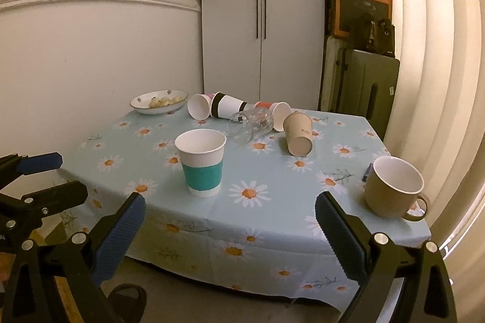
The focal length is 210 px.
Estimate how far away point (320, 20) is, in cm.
134.6
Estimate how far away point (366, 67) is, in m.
0.972
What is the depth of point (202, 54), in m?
1.821
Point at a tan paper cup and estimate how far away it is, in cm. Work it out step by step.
Position in the image: (297, 133)
Edge pixels: (285, 135), (312, 133)
Apparent size = √((312 − 285)² + (135 − 133)²) = 27 px
Physical size ≈ 5.6 cm
Distance from the camera = focal length × physical size ÷ apparent size = 210 × 5.6 ÷ 27 = 43.6 cm
